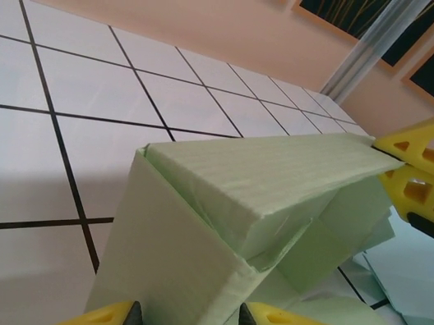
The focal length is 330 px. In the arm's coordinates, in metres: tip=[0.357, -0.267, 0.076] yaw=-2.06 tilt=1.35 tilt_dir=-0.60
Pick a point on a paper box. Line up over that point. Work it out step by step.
Paper box: at (253, 193)
Spot straight below the gripper: (190, 316)
Offset right in the picture ≈ -0.007 m (as if seen from straight overhead; perspective puts the point's pixel right of the landing spot)
Offset up in the picture ≈ 0.007 m
Picture right, in the arm's axes = (cos(yaw), sin(yaw)) = (cos(-2.06), sin(-2.06)) = (-0.470, -0.883)
Picture up, in the arm's axes = (-sin(yaw), cos(yaw)) = (0.883, -0.470)
Move = offset right * picture right + offset up * picture up = -0.007 * (-0.470, -0.883) + 0.007 * (0.883, -0.470) = (0.009, 0.003) m
Target = tip + move = (0.357, -0.267) + (0.009, 0.003) = (0.366, -0.264) m
Length of the move = sqrt(0.009^2 + 0.003^2) = 0.009 m
Lined up already (within 0.02 m)? 0.009 < 0.02, so yes
